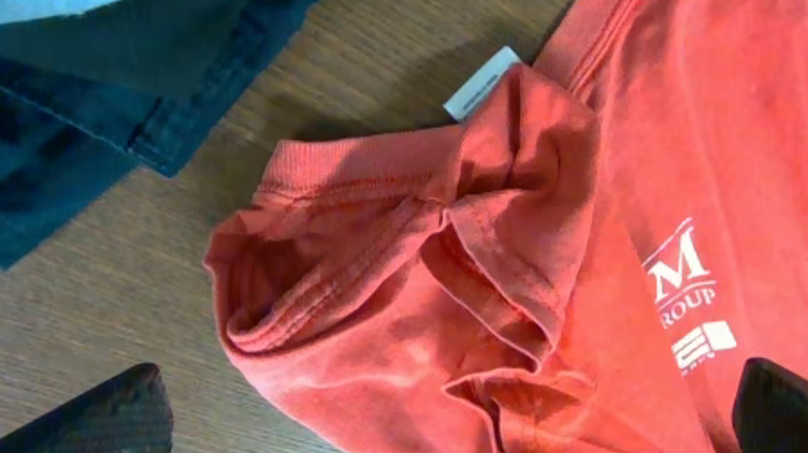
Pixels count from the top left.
### Along the direction of approach, how far does the dark garment near (13, 139) lie ahead of the tips? No need to be exact. Say it as you would aloud.
Three inches.

### Before grasping the dark garment near (13, 139), what lateral and vertical alignment move is needed? No need to be exact. Say it as you would aloud.
Left five inches; up one inch.

### Based on this wrist cam shot, is the T-shirt near (720, 193) left of where the TCP is now?
No.

### The T-shirt near (720, 193): still ahead of the fingertips after they advance 9 inches in the direction they face?
No.

